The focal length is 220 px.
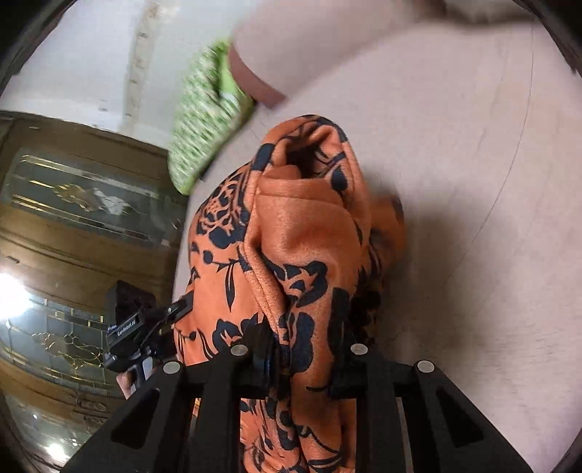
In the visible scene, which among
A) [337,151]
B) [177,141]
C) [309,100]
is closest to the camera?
[337,151]

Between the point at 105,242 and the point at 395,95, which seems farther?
the point at 105,242

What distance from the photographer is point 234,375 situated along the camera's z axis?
2.58 inches

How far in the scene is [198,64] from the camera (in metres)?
0.49

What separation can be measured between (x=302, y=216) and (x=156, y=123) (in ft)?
4.54

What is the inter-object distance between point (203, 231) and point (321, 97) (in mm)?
324

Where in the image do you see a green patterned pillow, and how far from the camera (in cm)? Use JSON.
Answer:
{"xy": [207, 120], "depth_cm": 50.6}

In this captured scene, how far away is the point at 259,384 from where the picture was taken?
6.7 centimetres

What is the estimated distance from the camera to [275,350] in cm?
8.2

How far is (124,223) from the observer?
0.99 m

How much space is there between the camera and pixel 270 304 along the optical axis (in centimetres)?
8.7

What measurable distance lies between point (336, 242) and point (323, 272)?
0.041 feet

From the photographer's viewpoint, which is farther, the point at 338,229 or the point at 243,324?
the point at 243,324

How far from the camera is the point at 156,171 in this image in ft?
3.68

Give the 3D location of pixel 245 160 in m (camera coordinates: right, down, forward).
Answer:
(-0.115, -0.203, 0.501)

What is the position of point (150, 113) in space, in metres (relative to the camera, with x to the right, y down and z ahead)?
(-0.785, -0.727, 0.890)

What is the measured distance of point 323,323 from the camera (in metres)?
0.08
